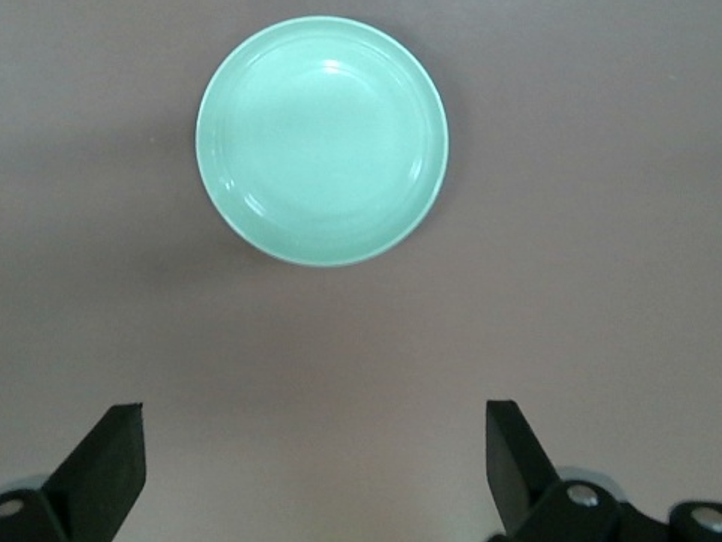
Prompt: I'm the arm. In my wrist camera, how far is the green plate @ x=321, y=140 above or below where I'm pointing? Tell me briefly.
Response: A correction of 7.2 centimetres up.

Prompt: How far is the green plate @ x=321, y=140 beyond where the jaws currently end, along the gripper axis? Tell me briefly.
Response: Looks like 32.4 centimetres.

